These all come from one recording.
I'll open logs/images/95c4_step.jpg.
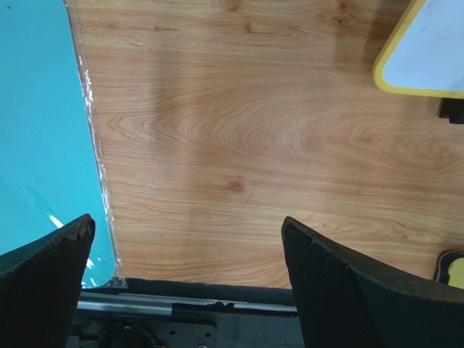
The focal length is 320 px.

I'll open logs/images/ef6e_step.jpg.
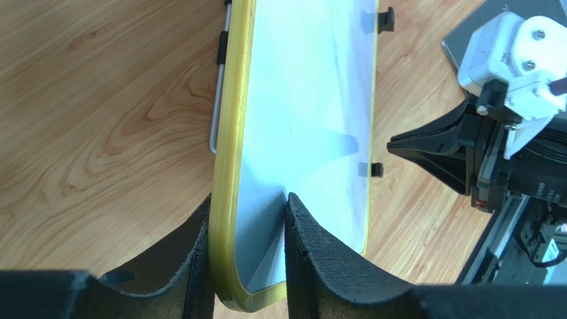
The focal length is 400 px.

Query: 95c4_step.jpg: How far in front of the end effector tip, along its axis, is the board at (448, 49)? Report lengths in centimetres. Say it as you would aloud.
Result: thirteen centimetres
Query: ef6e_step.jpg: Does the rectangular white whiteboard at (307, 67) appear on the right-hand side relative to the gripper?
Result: yes
